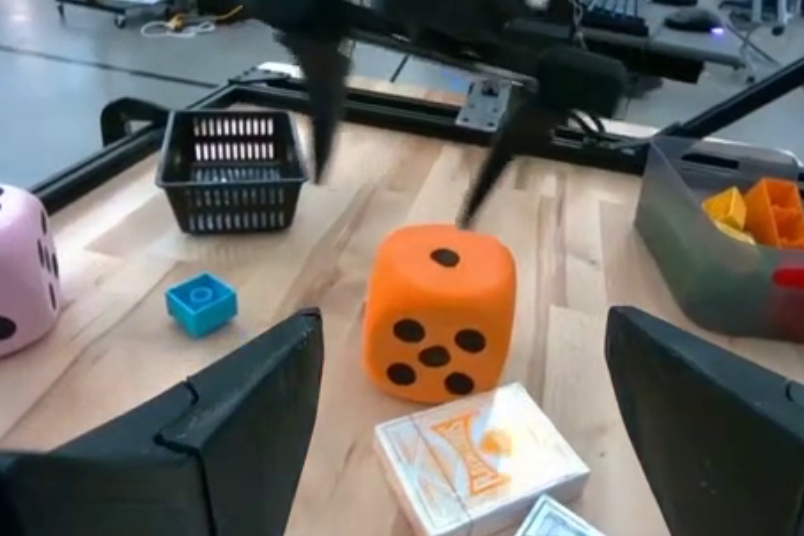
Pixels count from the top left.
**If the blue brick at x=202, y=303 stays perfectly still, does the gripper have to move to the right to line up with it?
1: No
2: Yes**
1

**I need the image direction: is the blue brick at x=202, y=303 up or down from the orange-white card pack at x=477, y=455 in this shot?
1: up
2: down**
1

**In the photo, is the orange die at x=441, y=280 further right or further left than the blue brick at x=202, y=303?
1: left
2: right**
2

